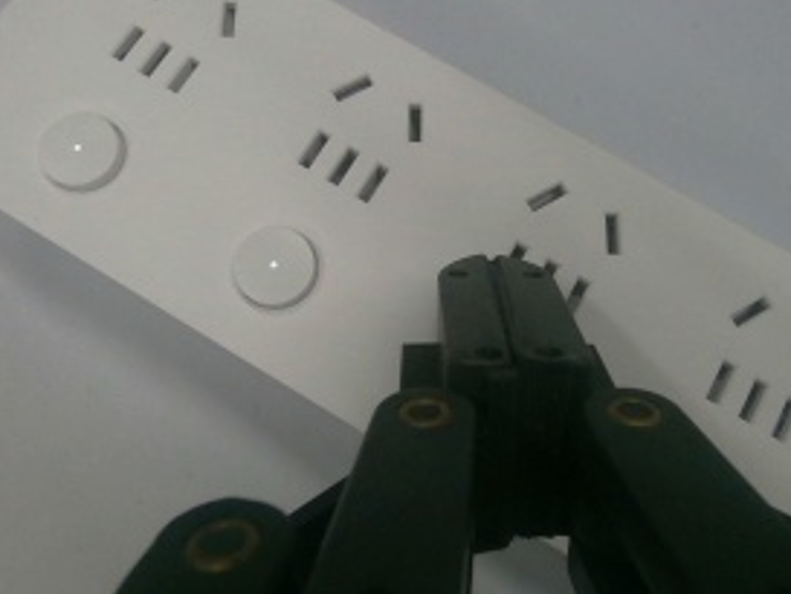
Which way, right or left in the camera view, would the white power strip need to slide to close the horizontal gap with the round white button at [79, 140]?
left

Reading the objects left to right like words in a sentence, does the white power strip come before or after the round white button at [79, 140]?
after

